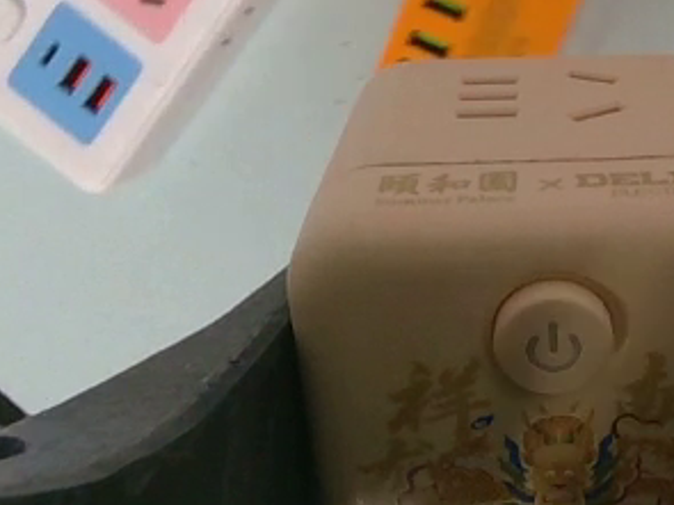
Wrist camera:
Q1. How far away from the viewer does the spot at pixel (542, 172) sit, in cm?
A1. ~10.6 cm

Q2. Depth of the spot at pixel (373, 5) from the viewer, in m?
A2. ~0.328 m

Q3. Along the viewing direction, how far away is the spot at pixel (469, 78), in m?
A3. ~0.137 m

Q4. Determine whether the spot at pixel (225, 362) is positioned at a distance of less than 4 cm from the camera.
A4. No

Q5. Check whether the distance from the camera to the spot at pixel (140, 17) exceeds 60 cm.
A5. No

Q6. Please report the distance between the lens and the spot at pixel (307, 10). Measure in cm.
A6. ~33.5 cm

